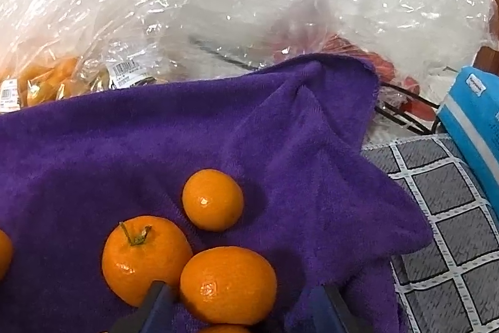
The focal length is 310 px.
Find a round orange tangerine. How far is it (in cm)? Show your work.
Location: (228, 285)
Endpoints: (179, 282), (277, 288)
Size in the image = √((277 - 179)² + (288 - 282)²) = 98 px
Physical size ≈ 3.8 cm
Distance from the camera = focal length · physical size / size in the image = 310 · 3.8 / 98 = 12.0 cm
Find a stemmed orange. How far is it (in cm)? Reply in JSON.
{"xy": [145, 257], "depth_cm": 12.1}
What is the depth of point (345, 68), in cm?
20.8
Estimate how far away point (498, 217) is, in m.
0.157
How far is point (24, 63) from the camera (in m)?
0.245
